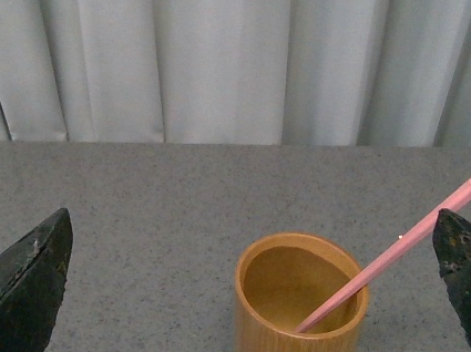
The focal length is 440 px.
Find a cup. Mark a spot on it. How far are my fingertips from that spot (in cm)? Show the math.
Where the fingertips would meet: pixel (242, 220), depth ≈ 10.0 cm
Cup: pixel (289, 271), depth ≈ 32.0 cm
Ahead = object depth - fingertip depth = 32.0 - 10.0 = 22.0 cm
Right of the fingertips ≈ 5.2 cm
Down from the fingertips ≈ 8.7 cm
Straight-line distance = √(ahead² + right² + down²) = √(22.0² + 5.2² + 8.7²) = 24.2 cm
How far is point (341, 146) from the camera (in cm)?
62.8
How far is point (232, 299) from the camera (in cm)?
40.9
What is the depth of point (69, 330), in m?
0.381
